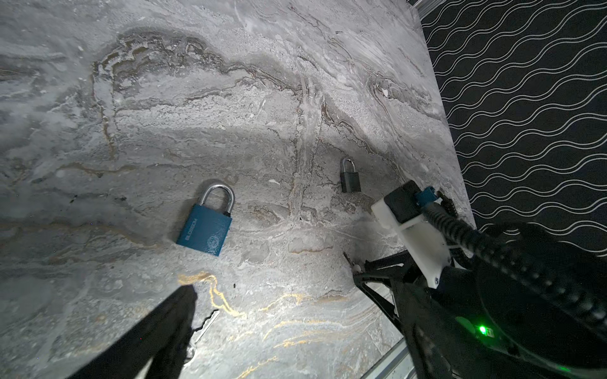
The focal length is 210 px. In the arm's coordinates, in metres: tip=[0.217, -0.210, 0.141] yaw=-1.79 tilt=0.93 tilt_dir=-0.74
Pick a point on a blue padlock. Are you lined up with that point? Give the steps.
Blue padlock: pixel (205, 226)
Going straight down, the gripper lands at: (217, 273)
Error right in the picture ≈ -0.019 m
Error up in the picture ≈ 0.039 m
Picture right, in the arm's axes = (cos(yaw), sin(yaw)) = (cos(-1.79), sin(-1.79)) = (-0.217, -0.976)
Picture up, in the arm's axes = (-sin(yaw), cos(yaw)) = (0.976, -0.217)
Move = error right * picture right + error up * picture up = -0.019 * (-0.217, -0.976) + 0.039 * (0.976, -0.217) = (0.042, 0.010) m
Goal = tip + move = (0.217, -0.210) + (0.042, 0.010) = (0.259, -0.200) m
Distance to move = sqrt(0.042^2 + 0.010^2) = 0.043 m
Lined up (within 0.02 m)? 0.043 >= 0.02, so no
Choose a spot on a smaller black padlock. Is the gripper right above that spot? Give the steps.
Smaller black padlock: pixel (349, 178)
Going straight down, the gripper lands at: (217, 273)
Error right in the picture ≈ 0.173 m
Error up in the picture ≈ 0.110 m
Picture right, in the arm's axes = (cos(yaw), sin(yaw)) = (cos(-1.79), sin(-1.79)) = (-0.217, -0.976)
Picture up, in the arm's axes = (-sin(yaw), cos(yaw)) = (0.976, -0.217)
Move = error right * picture right + error up * picture up = 0.173 * (-0.217, -0.976) + 0.110 * (0.976, -0.217) = (0.070, -0.193) m
Goal = tip + move = (0.217, -0.210) + (0.070, -0.193) = (0.287, -0.403) m
Distance to move = sqrt(0.070^2 + (-0.193)^2) = 0.205 m
Lined up (within 0.02 m)? 0.205 >= 0.02, so no
